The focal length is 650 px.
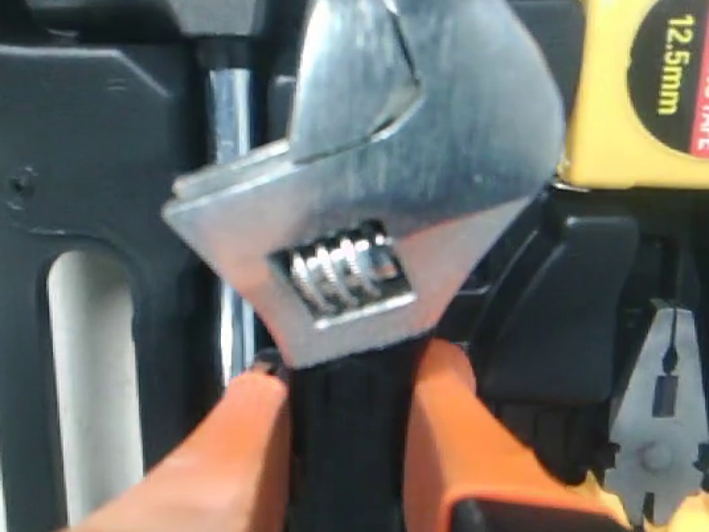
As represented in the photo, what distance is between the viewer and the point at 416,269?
0.318 feet

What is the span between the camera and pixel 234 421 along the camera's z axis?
0.293 ft

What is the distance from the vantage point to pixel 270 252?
0.305 ft

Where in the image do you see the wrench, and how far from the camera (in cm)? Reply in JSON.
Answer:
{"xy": [368, 184], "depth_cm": 8.7}

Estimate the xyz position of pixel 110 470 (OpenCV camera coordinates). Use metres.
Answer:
(-0.071, 0.059, 0.195)

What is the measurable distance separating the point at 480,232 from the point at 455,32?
0.028 m

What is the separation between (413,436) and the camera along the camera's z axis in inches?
4.21

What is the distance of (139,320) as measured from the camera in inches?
4.79

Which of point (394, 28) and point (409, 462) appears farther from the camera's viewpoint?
point (409, 462)

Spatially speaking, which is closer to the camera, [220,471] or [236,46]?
[220,471]

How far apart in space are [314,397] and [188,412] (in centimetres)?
3.1

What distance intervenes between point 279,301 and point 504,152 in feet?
0.129

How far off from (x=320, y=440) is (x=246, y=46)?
0.218 feet

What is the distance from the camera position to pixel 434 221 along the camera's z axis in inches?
3.60

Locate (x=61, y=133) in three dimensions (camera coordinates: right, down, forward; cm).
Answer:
(-5.1, -2.3, 11.3)

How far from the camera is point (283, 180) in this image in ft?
0.283

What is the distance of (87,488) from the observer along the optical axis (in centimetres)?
19.6
